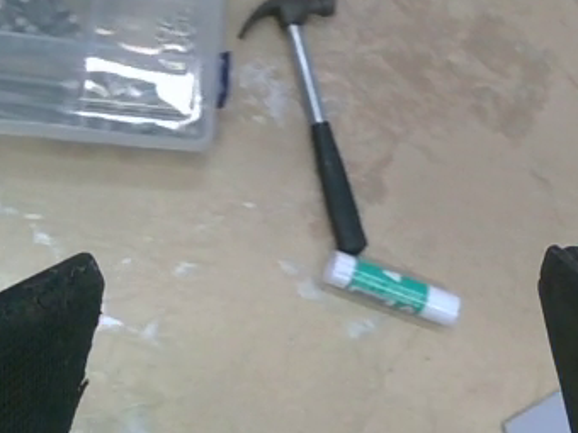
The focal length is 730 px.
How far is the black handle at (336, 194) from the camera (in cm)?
44.3
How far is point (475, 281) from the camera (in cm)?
46.3
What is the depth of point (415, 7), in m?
0.50
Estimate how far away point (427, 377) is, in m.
0.44
